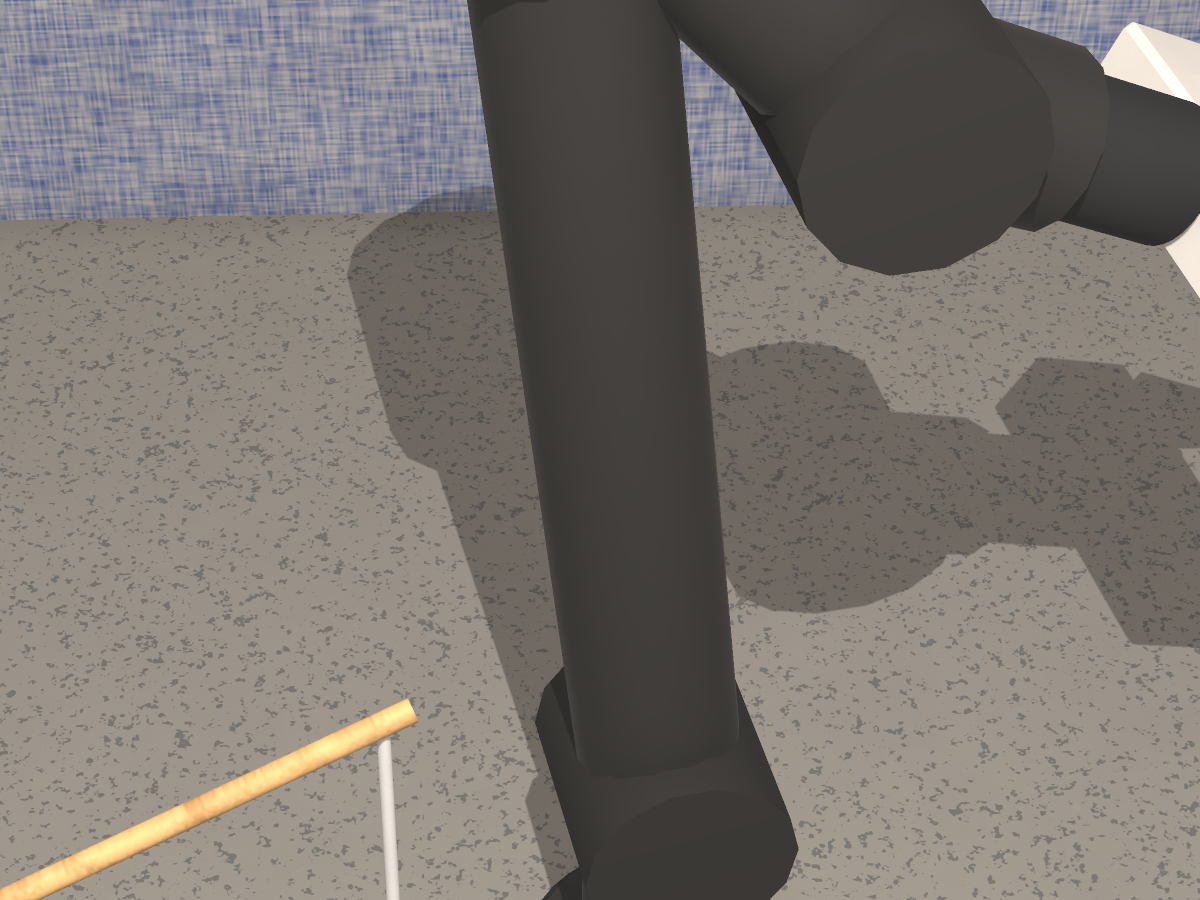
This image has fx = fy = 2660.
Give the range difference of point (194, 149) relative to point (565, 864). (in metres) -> 0.38
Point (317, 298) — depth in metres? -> 1.58
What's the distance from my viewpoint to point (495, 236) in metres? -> 1.63
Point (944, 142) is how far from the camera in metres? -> 0.86
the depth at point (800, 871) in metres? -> 1.23
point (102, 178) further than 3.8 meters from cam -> Nope
